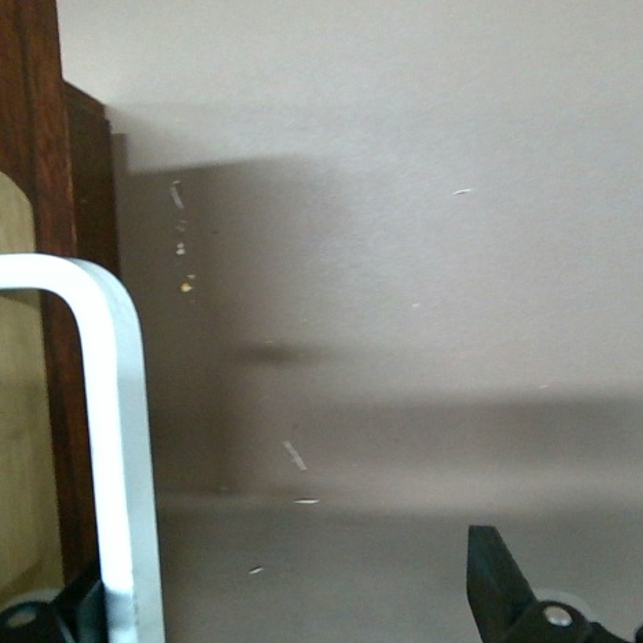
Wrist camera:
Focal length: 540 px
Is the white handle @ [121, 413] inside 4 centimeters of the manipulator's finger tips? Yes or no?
No
